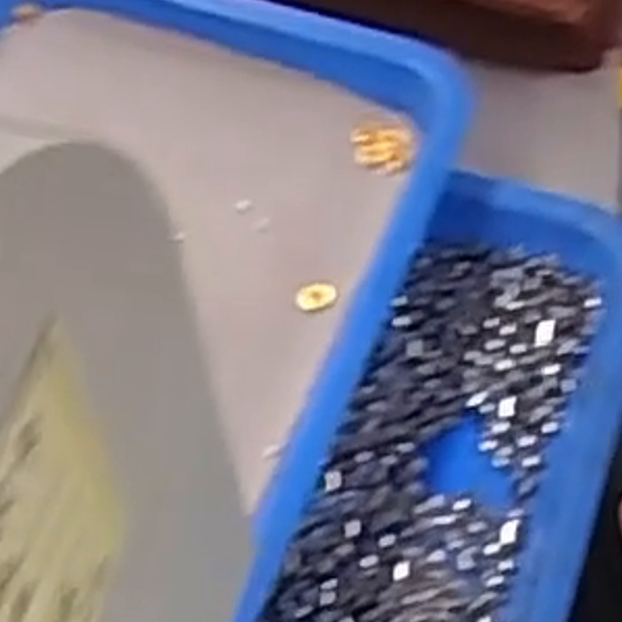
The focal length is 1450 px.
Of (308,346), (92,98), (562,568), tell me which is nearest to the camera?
(562,568)

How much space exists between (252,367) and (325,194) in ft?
0.259

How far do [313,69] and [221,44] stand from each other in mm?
38

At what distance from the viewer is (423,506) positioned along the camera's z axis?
51.7 cm

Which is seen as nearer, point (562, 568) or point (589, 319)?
point (562, 568)

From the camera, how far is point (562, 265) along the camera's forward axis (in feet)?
1.809

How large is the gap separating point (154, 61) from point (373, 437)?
178 mm

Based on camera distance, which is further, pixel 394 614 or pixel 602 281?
pixel 602 281

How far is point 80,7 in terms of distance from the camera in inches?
23.43

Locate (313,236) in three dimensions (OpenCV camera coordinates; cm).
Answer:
(0.1, -2.8, 54.8)

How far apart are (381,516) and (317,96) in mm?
169

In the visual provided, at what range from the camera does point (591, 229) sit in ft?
1.798

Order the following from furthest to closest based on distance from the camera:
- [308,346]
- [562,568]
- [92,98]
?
[92,98] → [308,346] → [562,568]

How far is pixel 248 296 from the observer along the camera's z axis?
0.532 meters

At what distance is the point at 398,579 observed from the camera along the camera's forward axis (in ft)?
1.648

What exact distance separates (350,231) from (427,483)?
0.328 feet

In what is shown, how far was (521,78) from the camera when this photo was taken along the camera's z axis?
62.4 centimetres

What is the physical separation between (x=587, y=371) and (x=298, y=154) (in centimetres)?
13.9

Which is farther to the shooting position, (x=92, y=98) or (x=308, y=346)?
(x=92, y=98)

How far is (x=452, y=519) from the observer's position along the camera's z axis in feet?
1.685

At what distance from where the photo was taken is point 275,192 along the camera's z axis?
556 millimetres

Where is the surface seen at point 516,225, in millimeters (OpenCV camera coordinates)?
(79, -33, 556)

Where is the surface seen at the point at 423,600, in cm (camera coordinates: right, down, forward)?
(3.9, 10.0, 49.7)
